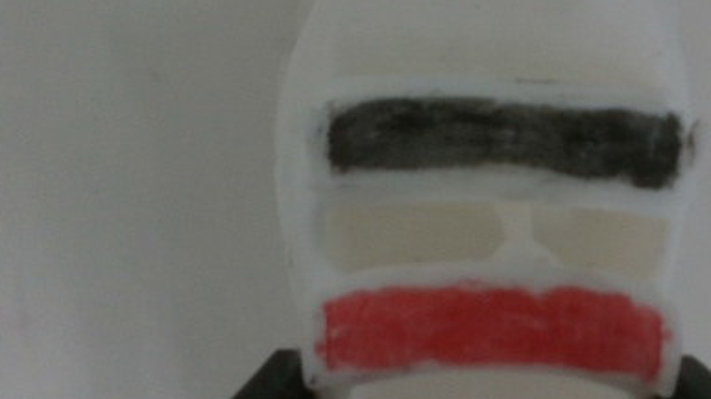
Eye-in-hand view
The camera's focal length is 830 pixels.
closer to camera (the surface at 650,17 vs the shoe @ 484,215): The shoe @ 484,215.
the surface at 30,281 depth (from camera): 6 in.
depth to the surface at 320,21: 4 in.
Euclidean distance the shoe @ 484,215 to the surface at 30,281: 4 in.
measured depth of the surface at 529,292: 3 in.
the surface at 401,196 distance from lens: 4 in.
